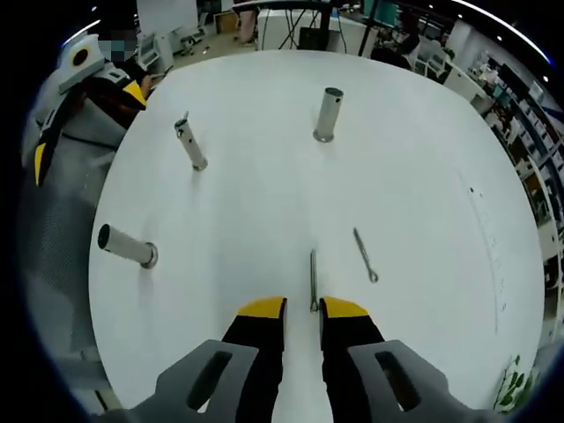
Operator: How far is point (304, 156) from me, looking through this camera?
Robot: ~19.7 centimetres
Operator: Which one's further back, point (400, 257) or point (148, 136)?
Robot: point (148, 136)
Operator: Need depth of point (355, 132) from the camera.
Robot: ~22.0 centimetres
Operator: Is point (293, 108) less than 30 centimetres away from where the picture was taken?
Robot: yep
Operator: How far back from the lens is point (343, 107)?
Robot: ~24.4 centimetres
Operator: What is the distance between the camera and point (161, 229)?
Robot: ~15.3 centimetres
